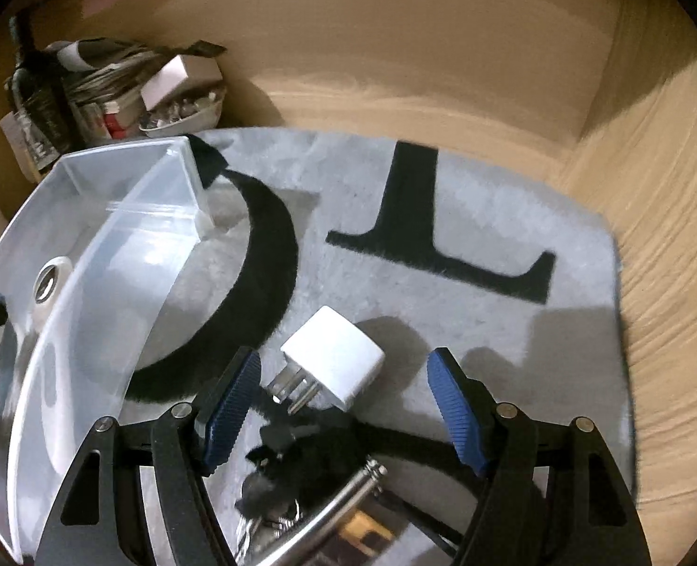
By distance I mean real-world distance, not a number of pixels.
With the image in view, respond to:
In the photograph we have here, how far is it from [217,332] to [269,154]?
17.5 cm

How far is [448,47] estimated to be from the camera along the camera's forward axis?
204 millimetres

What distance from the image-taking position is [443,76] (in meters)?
0.232

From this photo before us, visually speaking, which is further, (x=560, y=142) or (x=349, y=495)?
(x=560, y=142)

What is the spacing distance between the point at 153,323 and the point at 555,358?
25.3cm

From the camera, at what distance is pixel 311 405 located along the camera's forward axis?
5.18 inches

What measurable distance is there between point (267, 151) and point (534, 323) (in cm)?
26.3

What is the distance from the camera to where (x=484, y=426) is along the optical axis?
0.067m

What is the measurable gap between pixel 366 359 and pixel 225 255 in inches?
4.74

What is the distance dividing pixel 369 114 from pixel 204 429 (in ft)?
1.075

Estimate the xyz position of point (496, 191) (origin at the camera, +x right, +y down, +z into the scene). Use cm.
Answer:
(12.8, -7.8, 21.8)

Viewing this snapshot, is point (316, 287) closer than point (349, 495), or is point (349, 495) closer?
point (349, 495)

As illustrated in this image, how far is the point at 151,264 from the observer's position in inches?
5.57

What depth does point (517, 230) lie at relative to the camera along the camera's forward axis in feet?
0.659

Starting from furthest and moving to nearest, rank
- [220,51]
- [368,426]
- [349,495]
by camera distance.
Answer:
[220,51]
[368,426]
[349,495]

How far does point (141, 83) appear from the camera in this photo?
0.675 feet

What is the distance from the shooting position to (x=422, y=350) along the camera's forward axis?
0.151 metres

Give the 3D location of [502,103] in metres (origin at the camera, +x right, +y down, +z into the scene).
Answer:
(0.166, -0.191, 0.235)

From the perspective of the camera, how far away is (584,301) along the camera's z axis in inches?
6.54

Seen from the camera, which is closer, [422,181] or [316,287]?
[316,287]

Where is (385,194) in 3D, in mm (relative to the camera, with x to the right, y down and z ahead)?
(29, -69, 218)

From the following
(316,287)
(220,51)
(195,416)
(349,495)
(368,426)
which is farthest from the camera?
(220,51)

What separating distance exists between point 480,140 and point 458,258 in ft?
0.619
